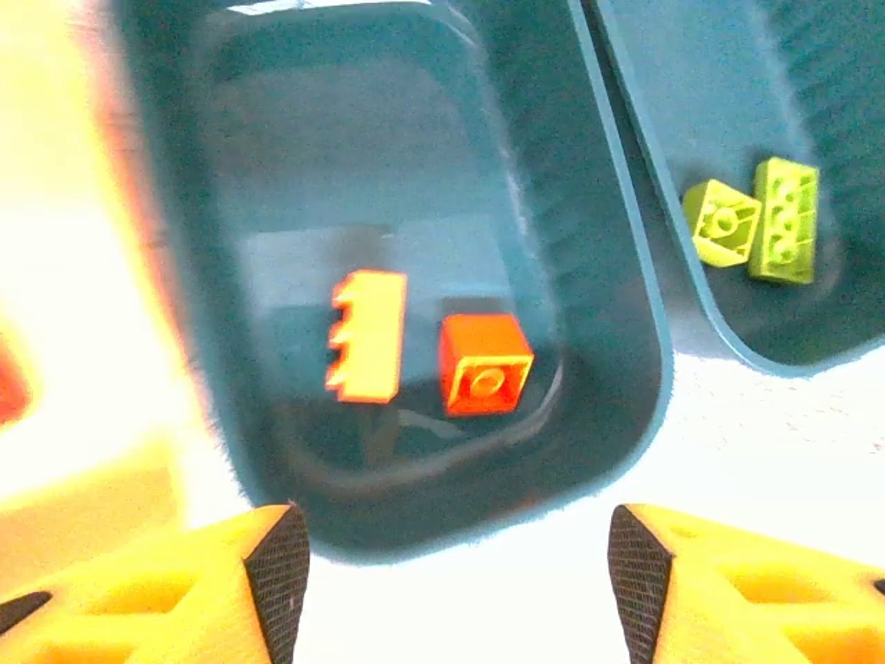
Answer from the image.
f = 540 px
**To keep the lime green brick located at (x=721, y=213) from colliding with the small orange brick located at (x=487, y=356), which sideways direction in the image should it not be moved, left or right?**
Left.

**If a level laser beam moves upward across the image from its bottom, which of the lime green brick located at (x=721, y=213) or the small orange brick located at (x=487, y=356) does it cross first?**
The small orange brick.

**After a horizontal flip of the image, would the small orange brick located at (x=487, y=356) sit on the right side of the lime green brick located at (x=721, y=213)?**
Yes.

